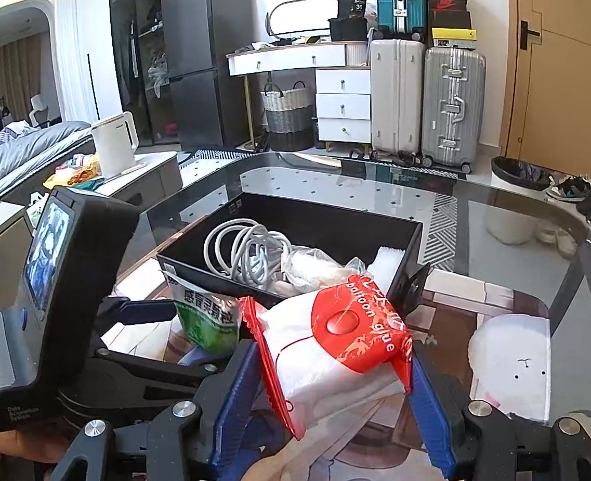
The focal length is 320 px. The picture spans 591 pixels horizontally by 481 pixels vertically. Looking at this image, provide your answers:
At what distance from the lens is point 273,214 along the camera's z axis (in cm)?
30.0

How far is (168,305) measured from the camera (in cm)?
24.6

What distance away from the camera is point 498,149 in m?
1.91

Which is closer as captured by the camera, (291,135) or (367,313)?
(367,313)

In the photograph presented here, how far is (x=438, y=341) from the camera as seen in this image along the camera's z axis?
0.734ft

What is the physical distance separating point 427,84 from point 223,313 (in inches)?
70.03

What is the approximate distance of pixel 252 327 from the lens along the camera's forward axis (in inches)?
4.74

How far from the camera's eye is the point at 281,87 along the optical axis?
89.00 inches

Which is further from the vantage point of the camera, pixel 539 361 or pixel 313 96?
pixel 313 96

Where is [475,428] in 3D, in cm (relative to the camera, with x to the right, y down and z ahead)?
(4.4, 4.6, 5.9)

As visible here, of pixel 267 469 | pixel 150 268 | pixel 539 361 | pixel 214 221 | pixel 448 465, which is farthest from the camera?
pixel 150 268

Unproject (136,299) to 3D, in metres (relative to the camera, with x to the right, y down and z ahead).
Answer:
(-0.169, 0.057, 0.303)

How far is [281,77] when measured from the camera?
223.9cm

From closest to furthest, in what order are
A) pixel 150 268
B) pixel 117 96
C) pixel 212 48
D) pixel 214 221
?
pixel 214 221
pixel 150 268
pixel 212 48
pixel 117 96

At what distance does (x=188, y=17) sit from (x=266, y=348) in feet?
8.31

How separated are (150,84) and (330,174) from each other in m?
2.60

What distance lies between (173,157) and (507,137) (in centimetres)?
211.6

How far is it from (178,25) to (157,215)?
222.6 cm

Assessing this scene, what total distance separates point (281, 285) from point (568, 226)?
1.575 ft

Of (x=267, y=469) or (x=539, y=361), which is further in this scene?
(x=539, y=361)

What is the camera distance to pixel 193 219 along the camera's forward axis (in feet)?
1.50

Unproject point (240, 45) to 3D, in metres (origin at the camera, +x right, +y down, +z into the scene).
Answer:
(-0.457, -1.490, 2.092)

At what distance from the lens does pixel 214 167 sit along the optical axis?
2.05 metres
